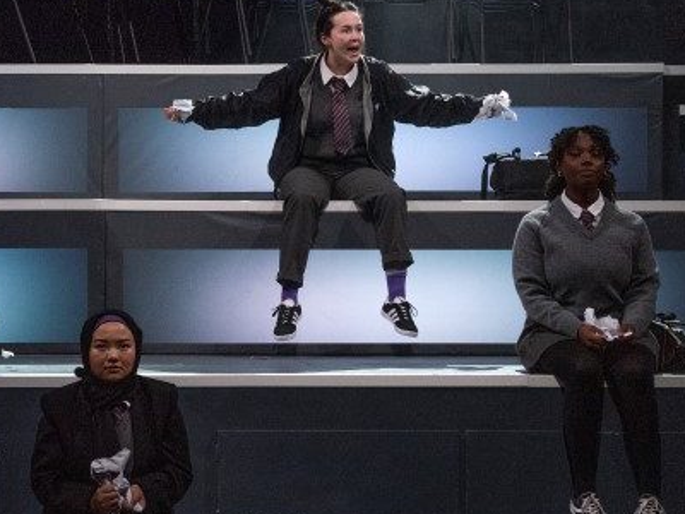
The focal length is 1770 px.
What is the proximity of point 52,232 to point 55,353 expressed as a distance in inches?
14.5

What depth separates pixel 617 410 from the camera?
467cm

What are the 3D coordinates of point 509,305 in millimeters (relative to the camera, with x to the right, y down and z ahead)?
(507, 150, 5550)

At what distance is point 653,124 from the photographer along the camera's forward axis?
19.9 ft

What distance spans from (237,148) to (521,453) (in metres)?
1.73

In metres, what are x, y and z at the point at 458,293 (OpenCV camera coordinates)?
(0.35, 0.11, 5.55)

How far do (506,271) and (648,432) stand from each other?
1.10m

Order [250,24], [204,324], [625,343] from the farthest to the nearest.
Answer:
[250,24] → [204,324] → [625,343]

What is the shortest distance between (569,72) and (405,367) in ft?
4.89

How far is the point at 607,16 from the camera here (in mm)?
9144

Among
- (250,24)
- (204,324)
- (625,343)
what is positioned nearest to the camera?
(625,343)

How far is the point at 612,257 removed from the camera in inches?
189

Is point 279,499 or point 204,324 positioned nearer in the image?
point 279,499

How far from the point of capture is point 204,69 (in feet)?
19.3

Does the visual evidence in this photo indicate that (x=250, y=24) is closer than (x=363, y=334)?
No

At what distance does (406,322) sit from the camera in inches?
203

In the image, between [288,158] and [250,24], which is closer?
[288,158]

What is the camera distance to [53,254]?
5.34 meters

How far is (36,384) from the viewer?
455cm

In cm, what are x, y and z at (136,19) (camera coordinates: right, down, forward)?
(-104, -120, 885)

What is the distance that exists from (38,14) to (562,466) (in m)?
4.91

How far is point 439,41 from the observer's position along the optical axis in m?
8.96

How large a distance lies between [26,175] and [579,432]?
221cm
